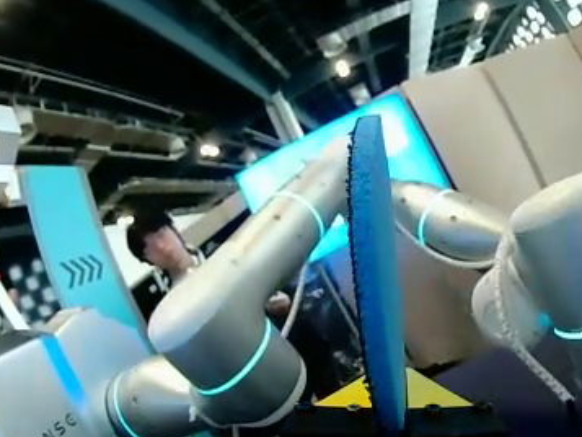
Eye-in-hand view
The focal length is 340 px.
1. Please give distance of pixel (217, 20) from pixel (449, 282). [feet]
A string stretched from pixel (217, 20) to pixel (449, 282) would measure 14.0 feet.
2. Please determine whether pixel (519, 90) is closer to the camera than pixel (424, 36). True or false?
true
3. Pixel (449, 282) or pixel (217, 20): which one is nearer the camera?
The nearer to the camera, of pixel (449, 282) and pixel (217, 20), is pixel (449, 282).
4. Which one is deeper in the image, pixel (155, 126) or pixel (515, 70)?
Checking pixel (515, 70) against pixel (155, 126), the farther from the camera turns out to be pixel (155, 126).
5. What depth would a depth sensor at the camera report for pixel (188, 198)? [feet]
From where the picture was taken, pixel (188, 198) is about 22.1 feet away.
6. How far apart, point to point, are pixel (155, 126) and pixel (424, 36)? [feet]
The real-world distance between pixel (155, 126) and pixel (424, 36) is approximately 15.2 feet.
